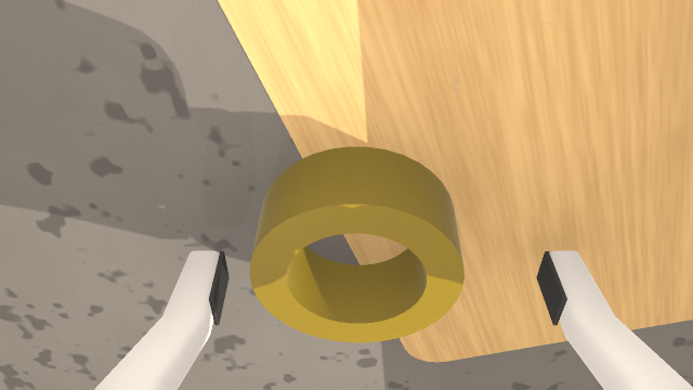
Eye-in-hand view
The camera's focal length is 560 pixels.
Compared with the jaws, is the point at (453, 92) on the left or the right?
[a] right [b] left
[a]
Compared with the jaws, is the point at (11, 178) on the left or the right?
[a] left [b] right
[a]
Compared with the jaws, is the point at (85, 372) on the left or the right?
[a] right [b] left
[b]
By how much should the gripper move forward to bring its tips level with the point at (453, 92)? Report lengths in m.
0.005 m
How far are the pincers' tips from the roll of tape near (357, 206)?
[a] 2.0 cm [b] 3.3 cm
[b]
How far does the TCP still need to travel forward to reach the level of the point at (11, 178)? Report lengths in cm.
1.0 cm
